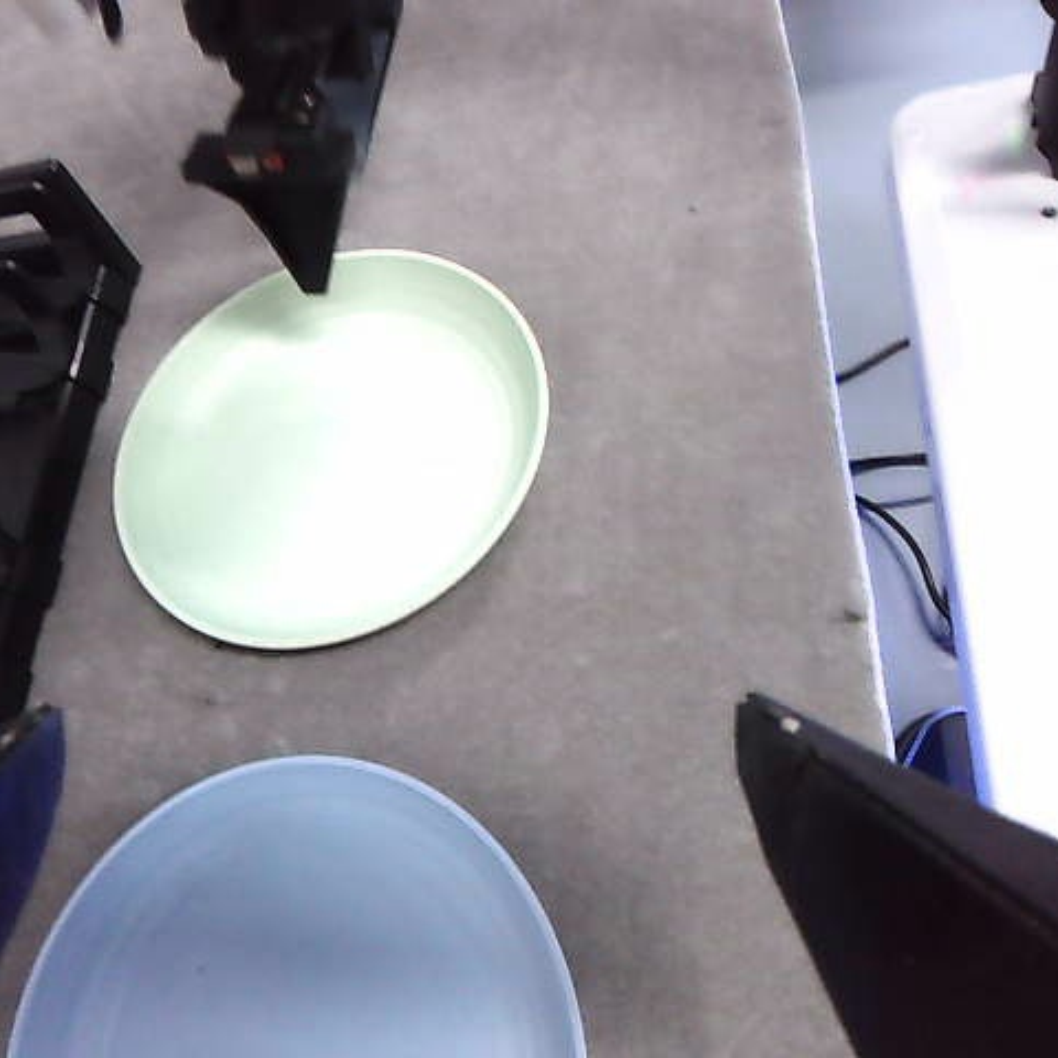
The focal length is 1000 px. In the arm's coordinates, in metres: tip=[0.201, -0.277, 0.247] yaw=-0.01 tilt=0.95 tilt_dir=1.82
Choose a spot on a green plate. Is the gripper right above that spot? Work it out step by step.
Green plate: pixel (333, 441)
Spot straight below the gripper: (658, 971)
Gap right in the image ≈ -0.111 m
Gap up in the image ≈ 0.226 m
Image right, in the arm's axes = (cos(yaw), sin(yaw)) = (cos(-0.01), sin(-0.01)) = (1.000, -0.010)
Image up, in the arm's axes = (-sin(yaw), cos(yaw)) = (0.010, 1.000)
Move = gap right × image right + gap up × image up = -0.111 × (1.000, -0.010) + 0.226 × (0.010, 1.000) = (-0.109, 0.227) m
Goal = tip + move = (0.201, -0.277) + (-0.109, 0.227) = (0.092, -0.050) m
Length of the move = √((-0.109)² + 0.227²) = 0.252 m
Lined up (within 0.02 m)? 0.252 ≥ 0.02, so no
